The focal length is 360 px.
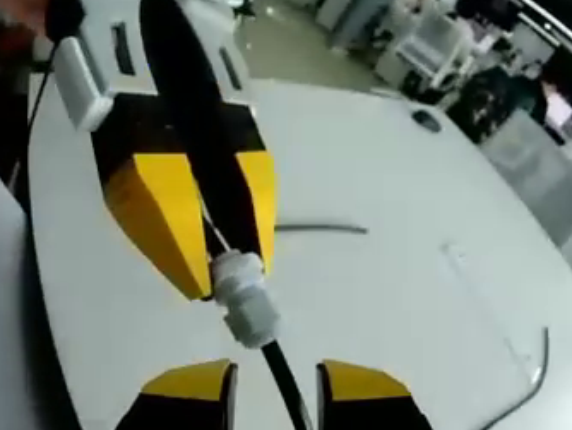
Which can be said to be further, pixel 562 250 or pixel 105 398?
pixel 562 250

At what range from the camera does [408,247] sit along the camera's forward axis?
54.1cm

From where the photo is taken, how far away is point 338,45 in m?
3.444

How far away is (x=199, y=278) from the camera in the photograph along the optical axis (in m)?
0.109

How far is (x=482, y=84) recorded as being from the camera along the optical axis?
237.7 cm

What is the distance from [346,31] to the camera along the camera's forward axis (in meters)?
3.329

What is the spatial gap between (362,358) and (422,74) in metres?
2.903

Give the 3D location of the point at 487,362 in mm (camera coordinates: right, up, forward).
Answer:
(303, -225, 453)

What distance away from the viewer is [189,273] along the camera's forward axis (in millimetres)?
108

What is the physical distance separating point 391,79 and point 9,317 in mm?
3629

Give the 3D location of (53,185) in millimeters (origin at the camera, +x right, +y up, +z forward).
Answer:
(-248, 27, 331)

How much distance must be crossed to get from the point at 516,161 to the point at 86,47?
1237mm

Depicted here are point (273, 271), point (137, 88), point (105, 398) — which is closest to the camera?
point (137, 88)

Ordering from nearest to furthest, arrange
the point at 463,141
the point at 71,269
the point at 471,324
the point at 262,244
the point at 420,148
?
the point at 262,244, the point at 71,269, the point at 471,324, the point at 420,148, the point at 463,141

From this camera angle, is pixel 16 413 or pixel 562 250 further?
pixel 562 250

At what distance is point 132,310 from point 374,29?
4.085m

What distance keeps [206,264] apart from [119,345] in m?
0.218

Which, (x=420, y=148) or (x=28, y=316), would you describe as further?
(x=420, y=148)

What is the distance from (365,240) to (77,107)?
1.482 ft

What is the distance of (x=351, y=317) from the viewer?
1.324 feet

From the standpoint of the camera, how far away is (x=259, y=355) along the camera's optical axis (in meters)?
0.325

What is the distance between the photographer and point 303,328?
0.368 m

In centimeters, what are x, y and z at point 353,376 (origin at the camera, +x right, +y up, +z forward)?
(1.9, -4.5, 9.4)
